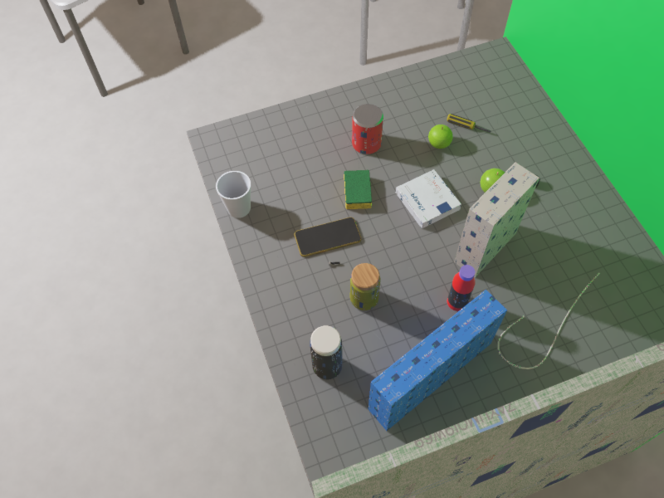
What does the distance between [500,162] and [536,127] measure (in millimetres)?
153

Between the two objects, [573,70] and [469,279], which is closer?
[469,279]

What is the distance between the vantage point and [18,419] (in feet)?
6.793

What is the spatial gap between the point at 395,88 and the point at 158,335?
1.089 meters

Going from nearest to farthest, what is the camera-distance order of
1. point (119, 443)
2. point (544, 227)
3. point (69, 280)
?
point (544, 227), point (119, 443), point (69, 280)

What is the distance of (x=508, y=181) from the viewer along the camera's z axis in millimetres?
1384

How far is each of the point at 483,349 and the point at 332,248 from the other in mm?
403

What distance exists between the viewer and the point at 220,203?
1634 mm

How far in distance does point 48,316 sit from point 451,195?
141.4 cm

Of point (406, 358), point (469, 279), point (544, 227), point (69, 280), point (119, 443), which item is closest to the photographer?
point (406, 358)

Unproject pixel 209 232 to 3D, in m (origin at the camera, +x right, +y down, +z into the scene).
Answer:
(-0.431, -0.057, 2.392)

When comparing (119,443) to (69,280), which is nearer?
(119,443)

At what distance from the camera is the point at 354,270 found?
1411mm

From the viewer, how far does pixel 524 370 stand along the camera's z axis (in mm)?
1414

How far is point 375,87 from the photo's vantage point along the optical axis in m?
1.811

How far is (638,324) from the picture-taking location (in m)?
1.462

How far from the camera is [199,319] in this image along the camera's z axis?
2.226 meters

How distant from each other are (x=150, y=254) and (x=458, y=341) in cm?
139.6

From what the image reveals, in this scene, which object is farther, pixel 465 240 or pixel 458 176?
pixel 458 176

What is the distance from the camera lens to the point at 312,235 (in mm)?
1576

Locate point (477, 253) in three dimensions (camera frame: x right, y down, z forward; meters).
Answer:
(0.309, 0.010, 1.445)

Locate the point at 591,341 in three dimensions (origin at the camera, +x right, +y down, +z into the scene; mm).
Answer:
(550, 196, 1444)

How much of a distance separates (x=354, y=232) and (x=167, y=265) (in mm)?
978
